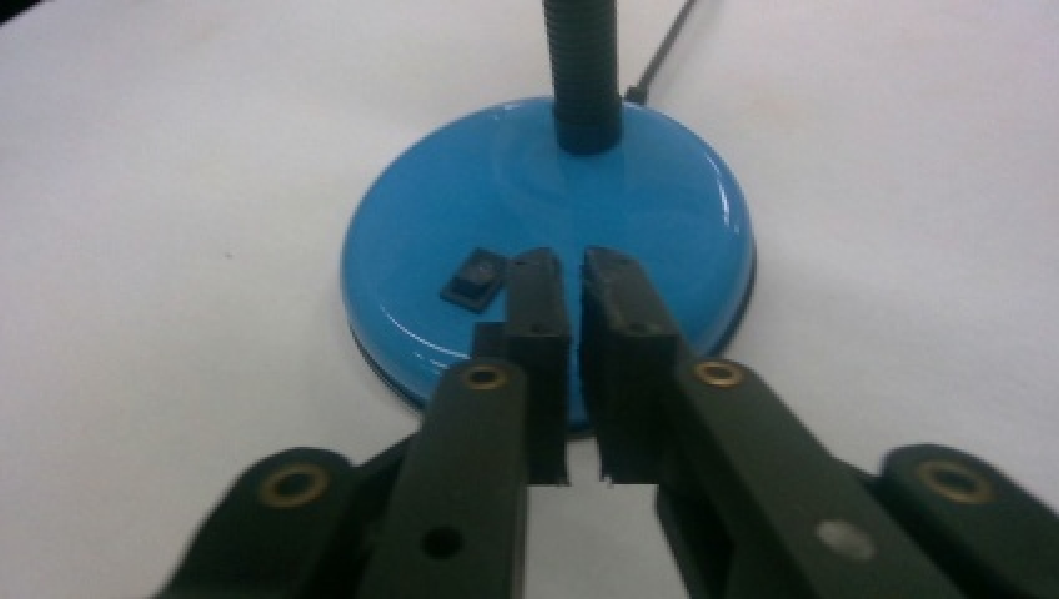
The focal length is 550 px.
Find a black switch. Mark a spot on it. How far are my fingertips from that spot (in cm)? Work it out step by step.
Where the fingertips would meet: pixel (571, 330), depth ≈ 11.2 cm
Black switch: pixel (478, 278), depth ≈ 15.8 cm
Ahead = object depth - fingertip depth = 15.8 - 11.2 = 4.6 cm
Right of the fingertips ≈ -2.3 cm
Down from the fingertips ≈ -1.3 cm
Straight-line distance = √(ahead² + right² + down²) = √(4.6² + (-2.3)² + (-1.3)²) = 5.3 cm
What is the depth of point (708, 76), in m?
0.247
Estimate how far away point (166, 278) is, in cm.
21.6
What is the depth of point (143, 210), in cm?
24.5
